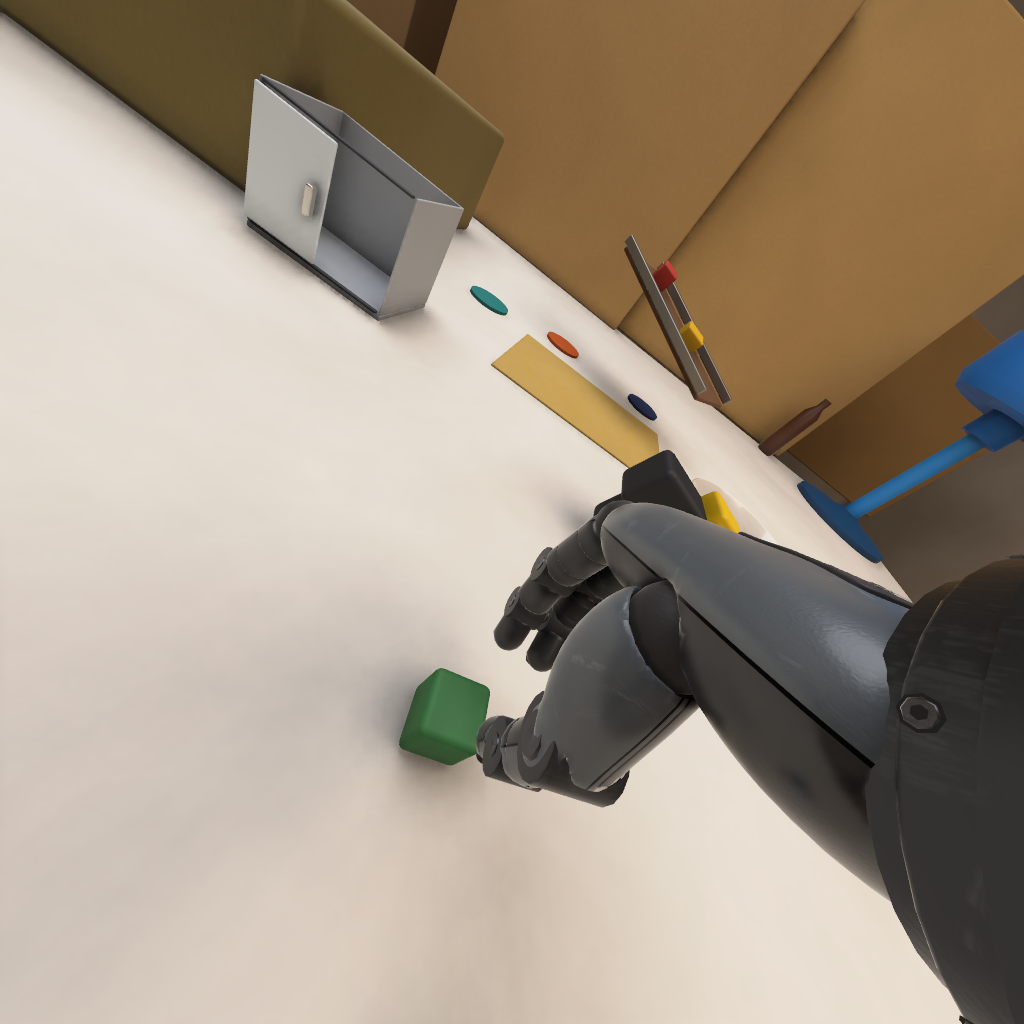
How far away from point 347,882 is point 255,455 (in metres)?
0.244

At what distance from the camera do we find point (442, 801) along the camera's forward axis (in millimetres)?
192

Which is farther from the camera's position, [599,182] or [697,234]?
[697,234]

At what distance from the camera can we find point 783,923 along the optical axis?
251 millimetres

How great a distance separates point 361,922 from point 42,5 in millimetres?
922

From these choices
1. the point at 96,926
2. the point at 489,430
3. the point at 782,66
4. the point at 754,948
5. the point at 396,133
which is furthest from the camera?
the point at 782,66

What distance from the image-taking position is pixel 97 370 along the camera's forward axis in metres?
0.237

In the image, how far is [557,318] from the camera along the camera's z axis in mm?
985

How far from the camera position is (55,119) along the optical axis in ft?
1.230

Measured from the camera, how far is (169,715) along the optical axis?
0.524 feet

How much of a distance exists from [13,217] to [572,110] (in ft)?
4.229

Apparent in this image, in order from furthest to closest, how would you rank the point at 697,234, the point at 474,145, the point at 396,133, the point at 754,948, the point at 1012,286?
the point at 1012,286 → the point at 697,234 → the point at 474,145 → the point at 396,133 → the point at 754,948

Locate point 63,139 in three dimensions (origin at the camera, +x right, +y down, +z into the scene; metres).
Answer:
(-0.431, -0.358, 0.362)

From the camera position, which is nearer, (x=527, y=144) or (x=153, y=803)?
(x=153, y=803)

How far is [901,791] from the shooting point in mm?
40

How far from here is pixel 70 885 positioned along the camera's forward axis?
0.124 m

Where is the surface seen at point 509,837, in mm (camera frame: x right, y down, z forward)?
(-1, 171, 198)

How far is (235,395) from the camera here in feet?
0.925

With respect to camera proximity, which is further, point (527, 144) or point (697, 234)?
point (697, 234)

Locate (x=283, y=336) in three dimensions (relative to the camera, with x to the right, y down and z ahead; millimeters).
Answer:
(-214, -165, 354)

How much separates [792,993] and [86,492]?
0.489 m

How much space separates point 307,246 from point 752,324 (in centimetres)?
138.6

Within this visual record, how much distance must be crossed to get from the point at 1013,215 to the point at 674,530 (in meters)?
1.762
